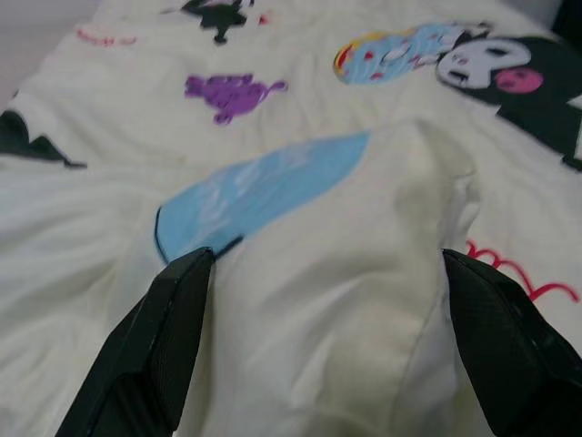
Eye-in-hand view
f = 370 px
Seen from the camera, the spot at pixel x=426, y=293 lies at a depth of 3.6 inches.
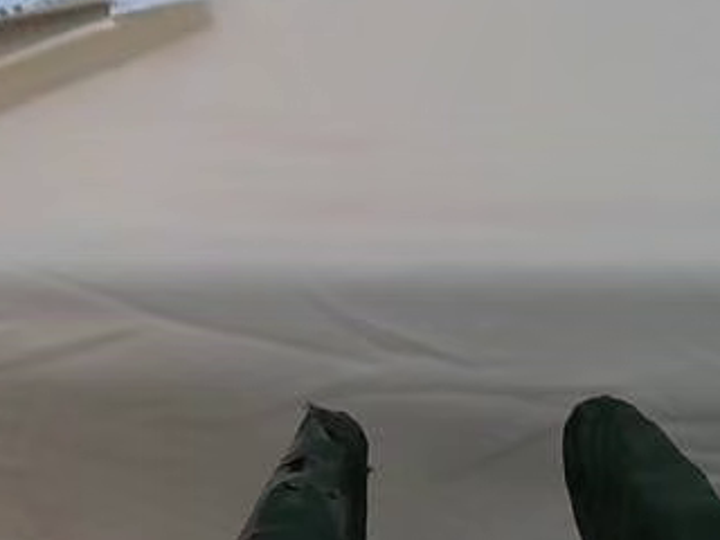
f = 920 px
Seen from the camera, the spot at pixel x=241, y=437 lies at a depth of 12.4 inches.
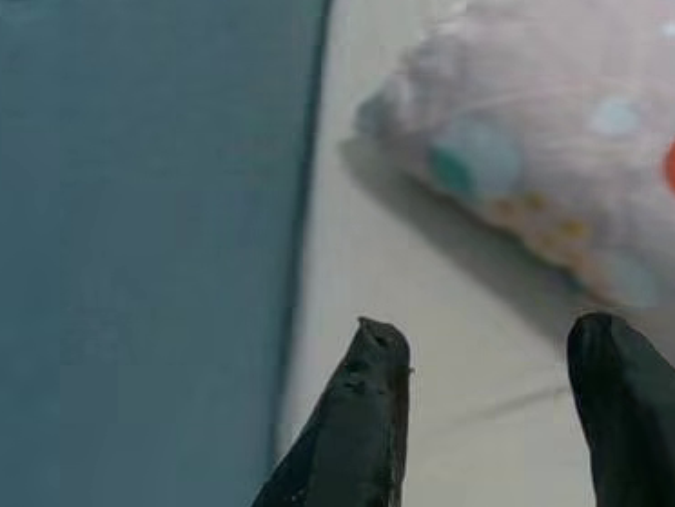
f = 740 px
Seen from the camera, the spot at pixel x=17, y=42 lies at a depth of 10.0 inches.
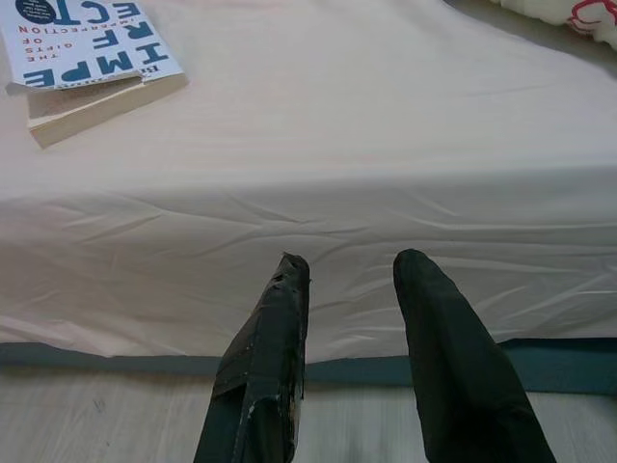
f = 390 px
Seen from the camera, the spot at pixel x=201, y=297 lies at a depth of 13.9 inches.
